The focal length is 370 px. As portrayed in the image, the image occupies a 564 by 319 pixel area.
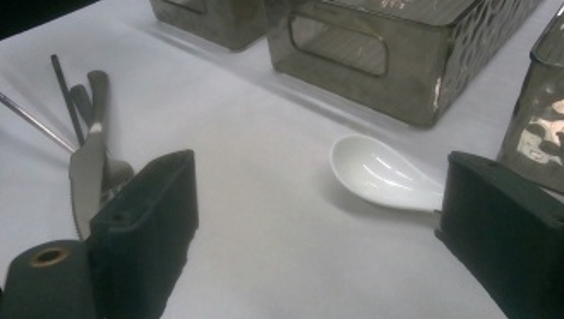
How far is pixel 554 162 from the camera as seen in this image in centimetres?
19.3

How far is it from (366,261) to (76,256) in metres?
0.157

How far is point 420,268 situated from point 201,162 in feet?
0.509

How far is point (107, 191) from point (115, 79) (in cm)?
15.7

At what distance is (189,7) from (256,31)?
0.234 ft

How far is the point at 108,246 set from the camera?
0.066 meters

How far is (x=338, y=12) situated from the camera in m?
0.238

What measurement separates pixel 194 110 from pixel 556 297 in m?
0.273

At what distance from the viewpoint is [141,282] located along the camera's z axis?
6.8 centimetres

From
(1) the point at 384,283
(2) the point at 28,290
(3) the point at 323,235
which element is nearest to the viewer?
(2) the point at 28,290

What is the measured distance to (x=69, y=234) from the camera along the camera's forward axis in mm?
233

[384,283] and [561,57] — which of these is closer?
[384,283]

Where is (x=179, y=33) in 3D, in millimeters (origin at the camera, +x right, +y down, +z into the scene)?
(-112, -138, 402)

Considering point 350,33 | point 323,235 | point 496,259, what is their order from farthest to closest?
point 350,33, point 323,235, point 496,259

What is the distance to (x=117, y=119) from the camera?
0.309 metres

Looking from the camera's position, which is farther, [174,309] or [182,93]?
[182,93]

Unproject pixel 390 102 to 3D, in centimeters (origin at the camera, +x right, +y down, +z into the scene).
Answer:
(7.5, -4.0, 25.6)

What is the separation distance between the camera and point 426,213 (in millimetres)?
210

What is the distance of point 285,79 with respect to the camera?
1.039 feet

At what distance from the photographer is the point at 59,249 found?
0.066 m

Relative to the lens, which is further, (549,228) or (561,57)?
(561,57)

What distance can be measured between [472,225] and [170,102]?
0.904ft

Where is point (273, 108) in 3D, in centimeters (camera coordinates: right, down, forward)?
(-0.7, -4.0, 29.2)
